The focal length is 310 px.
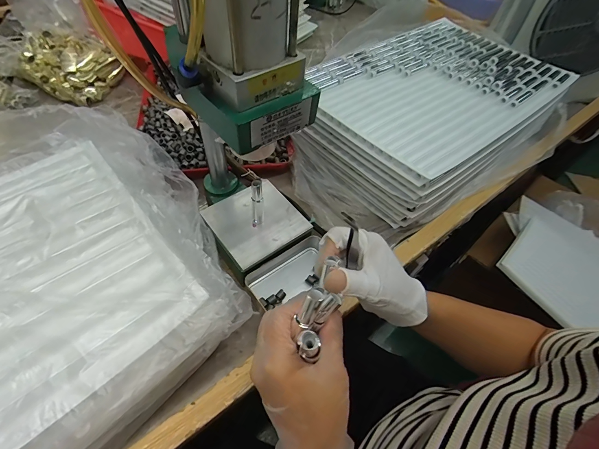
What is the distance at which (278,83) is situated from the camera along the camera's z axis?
26.3 cm

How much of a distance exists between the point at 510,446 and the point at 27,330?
0.410 m

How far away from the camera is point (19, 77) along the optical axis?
65.6 centimetres

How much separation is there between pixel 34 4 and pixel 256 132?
79.3cm

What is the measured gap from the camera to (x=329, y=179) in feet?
1.819

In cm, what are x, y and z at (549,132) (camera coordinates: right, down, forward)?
(55.0, -20.2, 67.2)

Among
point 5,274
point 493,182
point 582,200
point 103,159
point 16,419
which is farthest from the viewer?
point 582,200

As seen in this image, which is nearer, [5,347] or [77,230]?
[5,347]

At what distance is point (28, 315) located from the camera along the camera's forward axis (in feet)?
0.896

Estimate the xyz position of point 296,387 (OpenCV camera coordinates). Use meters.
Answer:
(-0.002, 0.121, 0.227)

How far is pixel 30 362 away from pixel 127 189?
0.663 feet

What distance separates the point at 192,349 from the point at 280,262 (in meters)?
0.210

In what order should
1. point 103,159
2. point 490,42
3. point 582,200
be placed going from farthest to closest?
point 582,200
point 490,42
point 103,159

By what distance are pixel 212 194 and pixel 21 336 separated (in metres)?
0.286

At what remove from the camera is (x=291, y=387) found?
0.743ft

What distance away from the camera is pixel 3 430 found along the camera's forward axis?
0.747 feet

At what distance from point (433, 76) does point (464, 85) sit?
5.8 cm

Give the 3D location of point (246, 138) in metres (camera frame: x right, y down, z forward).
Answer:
(-0.046, -0.074, 0.264)

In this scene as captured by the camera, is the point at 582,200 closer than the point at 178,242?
No

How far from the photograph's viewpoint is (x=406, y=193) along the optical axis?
437 mm

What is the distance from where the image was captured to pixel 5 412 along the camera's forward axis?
0.235m

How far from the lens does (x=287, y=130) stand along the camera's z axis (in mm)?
291

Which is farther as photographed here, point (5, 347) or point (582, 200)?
point (582, 200)
